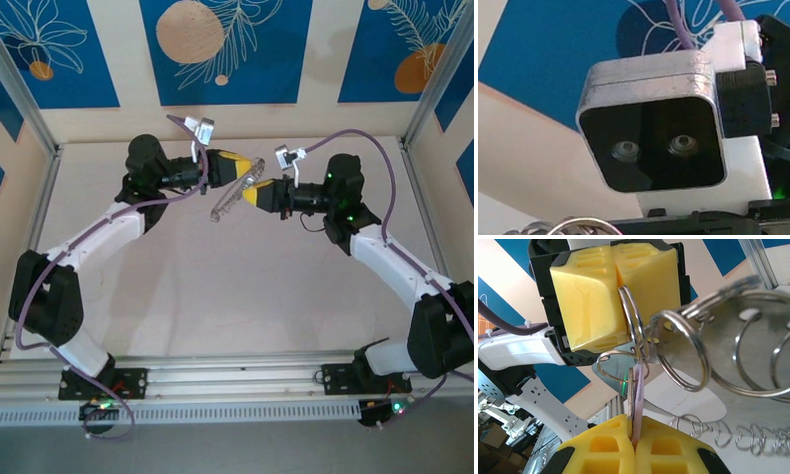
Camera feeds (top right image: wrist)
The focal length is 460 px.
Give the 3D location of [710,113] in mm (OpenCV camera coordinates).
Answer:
(23, -1, 137)

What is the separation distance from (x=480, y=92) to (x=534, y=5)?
6.29 inches

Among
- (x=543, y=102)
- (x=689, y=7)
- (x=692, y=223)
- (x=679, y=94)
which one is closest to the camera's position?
(x=679, y=94)

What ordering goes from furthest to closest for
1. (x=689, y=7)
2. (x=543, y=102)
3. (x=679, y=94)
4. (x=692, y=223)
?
(x=543, y=102) → (x=689, y=7) → (x=692, y=223) → (x=679, y=94)

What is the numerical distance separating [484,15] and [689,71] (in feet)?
1.955

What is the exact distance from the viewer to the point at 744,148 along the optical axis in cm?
17.6

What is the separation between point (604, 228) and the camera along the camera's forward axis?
0.166 m

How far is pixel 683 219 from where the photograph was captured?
177 millimetres

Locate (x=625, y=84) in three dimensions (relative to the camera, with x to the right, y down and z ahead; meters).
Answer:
(-0.002, -0.010, 0.141)

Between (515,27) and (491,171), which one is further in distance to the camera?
(491,171)

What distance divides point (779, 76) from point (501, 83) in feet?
1.819

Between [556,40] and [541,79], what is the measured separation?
0.214 feet

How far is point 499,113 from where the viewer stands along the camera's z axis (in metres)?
0.719

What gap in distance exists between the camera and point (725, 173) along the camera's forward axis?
15.8 cm

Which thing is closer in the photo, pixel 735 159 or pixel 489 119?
pixel 735 159

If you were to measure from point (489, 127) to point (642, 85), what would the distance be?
24.83 inches

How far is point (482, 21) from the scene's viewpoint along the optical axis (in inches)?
26.53

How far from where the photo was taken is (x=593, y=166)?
736mm

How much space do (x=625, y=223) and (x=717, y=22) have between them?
51.2cm

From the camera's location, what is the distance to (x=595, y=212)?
0.762 metres

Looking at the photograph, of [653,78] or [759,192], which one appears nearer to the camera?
[653,78]

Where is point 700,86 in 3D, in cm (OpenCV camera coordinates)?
(2.0, -0.9, 13.3)

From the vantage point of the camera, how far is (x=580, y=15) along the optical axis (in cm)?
65.9
